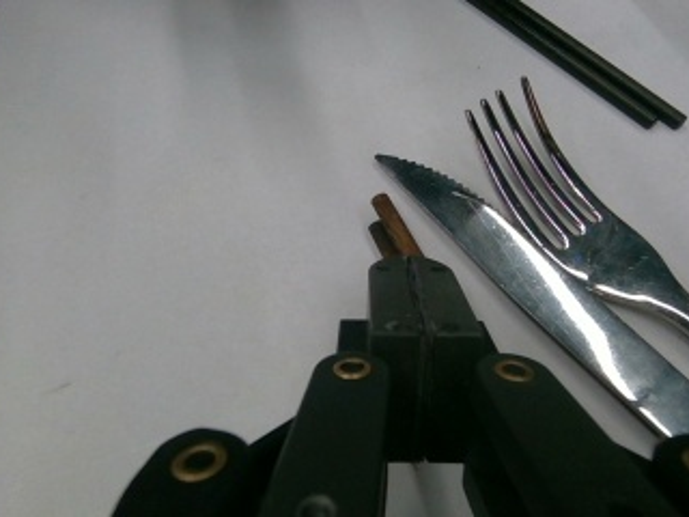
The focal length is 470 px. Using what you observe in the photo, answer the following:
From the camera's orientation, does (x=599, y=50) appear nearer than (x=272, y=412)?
No

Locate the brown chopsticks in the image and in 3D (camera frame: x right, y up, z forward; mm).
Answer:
[392,220], at (13, 10, 120)

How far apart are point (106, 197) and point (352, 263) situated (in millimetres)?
74

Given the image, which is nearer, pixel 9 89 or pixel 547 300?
pixel 547 300

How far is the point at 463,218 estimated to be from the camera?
12.2 centimetres

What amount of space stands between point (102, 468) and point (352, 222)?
0.080m

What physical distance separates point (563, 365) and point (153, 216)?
0.111 metres

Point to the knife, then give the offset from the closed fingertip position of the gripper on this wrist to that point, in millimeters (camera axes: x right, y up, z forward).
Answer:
[517,268], offset (30, 6, 2)

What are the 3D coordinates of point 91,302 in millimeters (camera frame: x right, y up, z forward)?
(-63, -11, 119)

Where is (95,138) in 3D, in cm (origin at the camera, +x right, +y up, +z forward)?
(-7.6, 3.7, 14.5)

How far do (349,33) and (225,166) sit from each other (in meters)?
0.068

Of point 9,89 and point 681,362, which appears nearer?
point 681,362

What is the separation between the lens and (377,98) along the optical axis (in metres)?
0.147

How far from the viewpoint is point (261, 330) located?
0.112m

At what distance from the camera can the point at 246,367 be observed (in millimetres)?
108

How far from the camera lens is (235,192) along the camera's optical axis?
0.434ft

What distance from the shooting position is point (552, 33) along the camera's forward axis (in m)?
0.153

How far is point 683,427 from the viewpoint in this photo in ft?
0.303

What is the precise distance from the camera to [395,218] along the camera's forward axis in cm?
12.1
